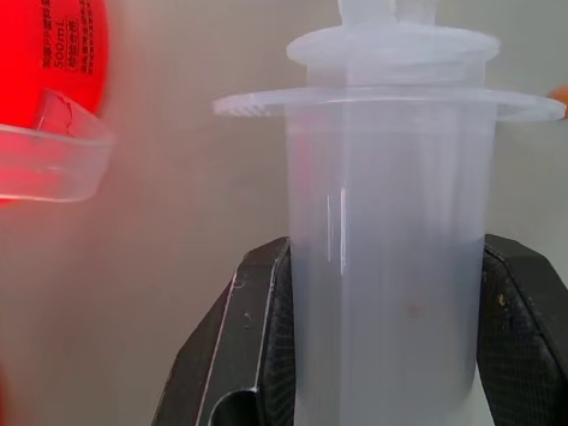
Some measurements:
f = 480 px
In this image, the depth of the spot at [365, 23] is roughly 7.5 centimeters.
The picture puts the spot at [183, 388] at a depth of 6.1 centimeters.
The actual distance between the spot at [333, 29] and the spot at [308, 94] is close to 1.2 centimeters.
The spot at [324, 163] is at a depth of 7.8 centimeters.
The spot at [430, 3] has a depth from the camera of 7.7 centimeters.
